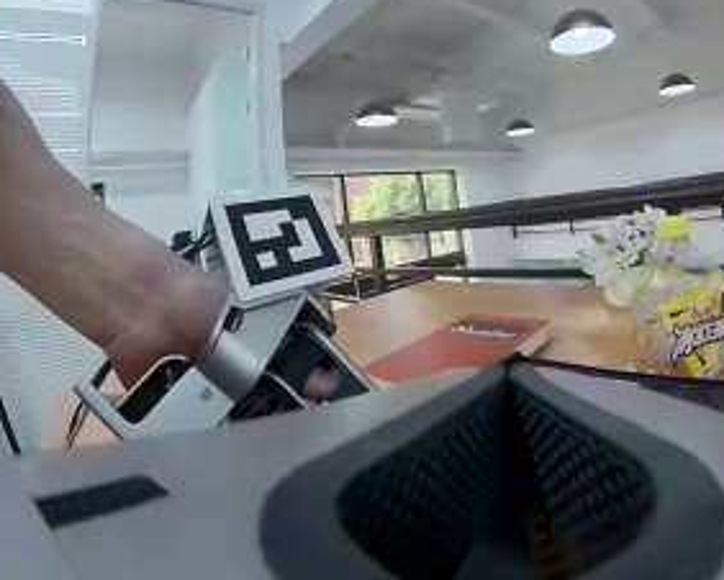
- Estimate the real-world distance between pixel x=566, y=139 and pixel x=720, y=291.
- 715cm
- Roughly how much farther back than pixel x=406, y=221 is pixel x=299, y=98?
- 350cm
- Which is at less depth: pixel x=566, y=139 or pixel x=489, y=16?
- pixel x=489, y=16
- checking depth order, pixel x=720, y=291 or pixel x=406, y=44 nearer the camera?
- pixel x=720, y=291
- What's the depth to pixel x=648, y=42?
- 404cm
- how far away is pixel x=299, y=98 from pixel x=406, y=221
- 432cm
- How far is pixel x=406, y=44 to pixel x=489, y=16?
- 139cm
